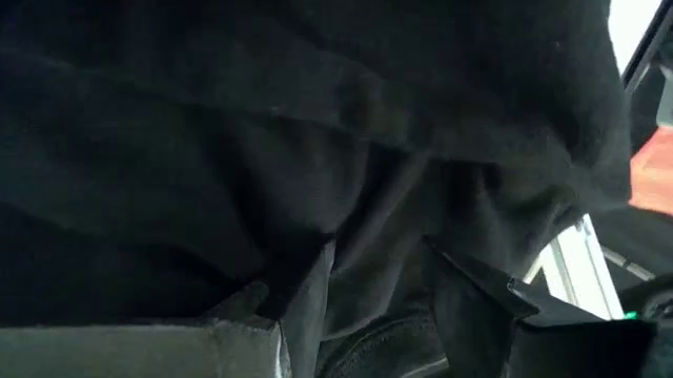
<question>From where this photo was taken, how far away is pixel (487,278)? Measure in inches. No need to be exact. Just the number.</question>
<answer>3</answer>
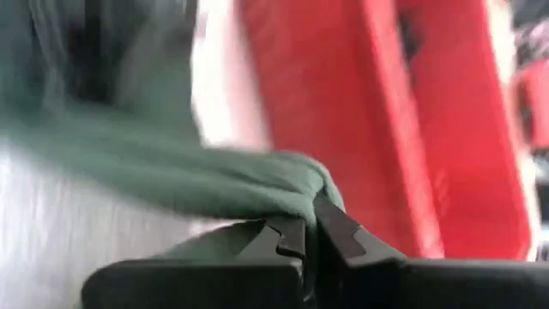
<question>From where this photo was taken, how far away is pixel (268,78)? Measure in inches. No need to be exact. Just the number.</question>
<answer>14</answer>
